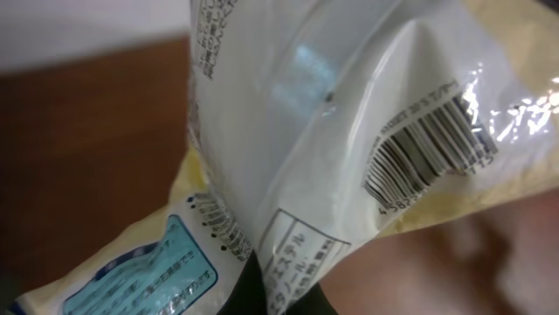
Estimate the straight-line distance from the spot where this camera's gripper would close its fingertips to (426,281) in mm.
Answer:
434

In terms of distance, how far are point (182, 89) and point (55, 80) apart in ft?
0.68

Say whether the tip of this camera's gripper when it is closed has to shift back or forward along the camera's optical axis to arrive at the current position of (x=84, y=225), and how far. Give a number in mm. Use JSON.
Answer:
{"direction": "forward", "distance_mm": 308}

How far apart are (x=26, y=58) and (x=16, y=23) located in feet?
0.21

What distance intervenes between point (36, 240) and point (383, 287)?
50.1 centimetres

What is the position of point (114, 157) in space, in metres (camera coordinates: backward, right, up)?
(-0.438, -0.257, 0.002)

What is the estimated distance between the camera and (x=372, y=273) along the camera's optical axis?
42.7 cm

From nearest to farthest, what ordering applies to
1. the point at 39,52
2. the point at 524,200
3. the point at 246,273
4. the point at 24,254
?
the point at 246,273, the point at 24,254, the point at 39,52, the point at 524,200

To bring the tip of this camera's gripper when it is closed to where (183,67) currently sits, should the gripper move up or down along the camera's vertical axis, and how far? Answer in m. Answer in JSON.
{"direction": "up", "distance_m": 0.194}

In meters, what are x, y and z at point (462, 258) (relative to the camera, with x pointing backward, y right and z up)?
(-0.450, 0.292, -0.160)

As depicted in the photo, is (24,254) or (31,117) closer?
(24,254)

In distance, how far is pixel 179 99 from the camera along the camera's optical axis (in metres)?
0.48

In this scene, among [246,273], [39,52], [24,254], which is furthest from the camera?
[39,52]

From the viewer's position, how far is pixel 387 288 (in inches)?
16.65

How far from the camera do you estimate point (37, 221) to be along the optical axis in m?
0.40

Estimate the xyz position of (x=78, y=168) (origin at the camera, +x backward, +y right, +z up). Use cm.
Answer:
(-42.7, -30.7, -1.5)

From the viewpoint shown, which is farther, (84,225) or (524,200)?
(524,200)

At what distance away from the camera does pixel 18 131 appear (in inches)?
17.05

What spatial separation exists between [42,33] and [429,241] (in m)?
0.66

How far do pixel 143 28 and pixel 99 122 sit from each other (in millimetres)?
165

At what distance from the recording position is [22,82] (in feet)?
1.50

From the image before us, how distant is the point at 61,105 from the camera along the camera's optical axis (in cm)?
45.4

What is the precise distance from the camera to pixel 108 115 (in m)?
0.46

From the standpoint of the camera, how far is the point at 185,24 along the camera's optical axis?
467mm

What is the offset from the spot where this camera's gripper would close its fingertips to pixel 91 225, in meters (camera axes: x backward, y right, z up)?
(-0.309, -0.271, -0.062)

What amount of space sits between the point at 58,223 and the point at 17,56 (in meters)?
0.26

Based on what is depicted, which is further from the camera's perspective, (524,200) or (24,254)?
(524,200)
